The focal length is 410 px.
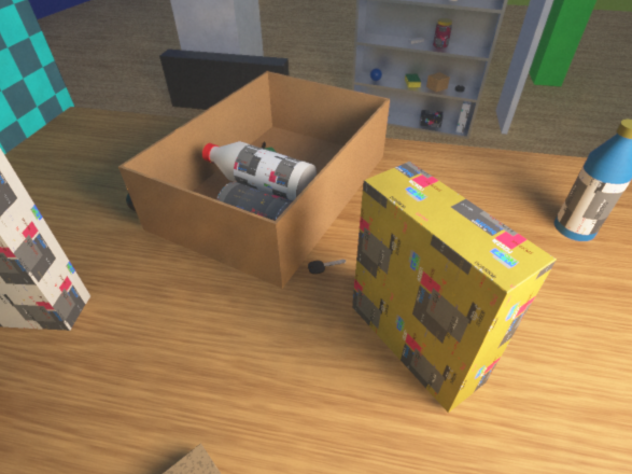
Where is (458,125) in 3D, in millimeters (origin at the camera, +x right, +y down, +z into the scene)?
(791, -619, 2297)

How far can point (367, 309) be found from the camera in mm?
516

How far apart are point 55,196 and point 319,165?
1.543 feet

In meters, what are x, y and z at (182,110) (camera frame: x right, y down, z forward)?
(-0.813, -0.771, 2.553)

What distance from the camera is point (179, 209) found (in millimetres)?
580

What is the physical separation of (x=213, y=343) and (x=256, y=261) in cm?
12.0

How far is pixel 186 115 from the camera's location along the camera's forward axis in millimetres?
2502

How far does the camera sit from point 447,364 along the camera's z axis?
0.41 m

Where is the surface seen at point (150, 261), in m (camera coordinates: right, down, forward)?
(-0.246, 0.036, 0.619)

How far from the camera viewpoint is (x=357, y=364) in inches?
19.40

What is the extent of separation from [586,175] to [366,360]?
0.41 meters

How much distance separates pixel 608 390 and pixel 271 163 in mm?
513

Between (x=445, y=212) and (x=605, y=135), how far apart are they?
2.53m

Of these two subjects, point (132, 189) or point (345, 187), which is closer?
point (132, 189)

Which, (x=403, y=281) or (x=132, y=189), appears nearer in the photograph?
(x=403, y=281)

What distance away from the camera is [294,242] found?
56.5 cm

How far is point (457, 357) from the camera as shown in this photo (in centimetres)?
39.3

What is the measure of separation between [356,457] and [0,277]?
1.416ft

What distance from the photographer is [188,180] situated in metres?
0.72

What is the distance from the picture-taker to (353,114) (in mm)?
790
